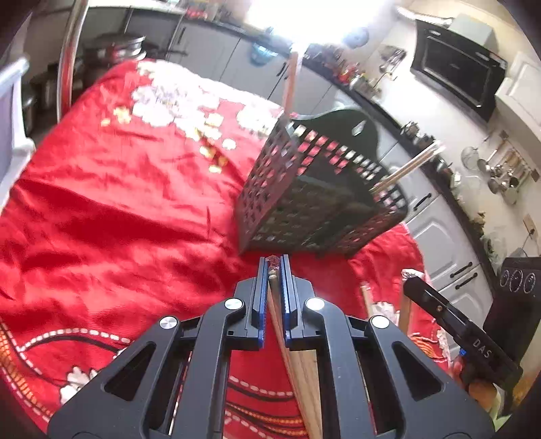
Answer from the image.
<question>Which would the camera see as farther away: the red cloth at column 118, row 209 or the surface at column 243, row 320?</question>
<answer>The red cloth at column 118, row 209 is further away.</answer>
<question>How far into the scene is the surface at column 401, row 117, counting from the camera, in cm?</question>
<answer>That's 138.5 centimeters.</answer>
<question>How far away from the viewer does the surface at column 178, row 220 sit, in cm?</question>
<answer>Around 18.2 centimeters.</answer>
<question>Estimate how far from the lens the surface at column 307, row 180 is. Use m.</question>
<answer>It's about 0.146 meters away.</answer>
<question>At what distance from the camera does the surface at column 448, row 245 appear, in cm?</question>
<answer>Close to 68.4 centimeters.</answer>
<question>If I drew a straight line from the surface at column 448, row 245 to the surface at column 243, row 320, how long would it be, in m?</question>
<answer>1.031 meters or so.</answer>
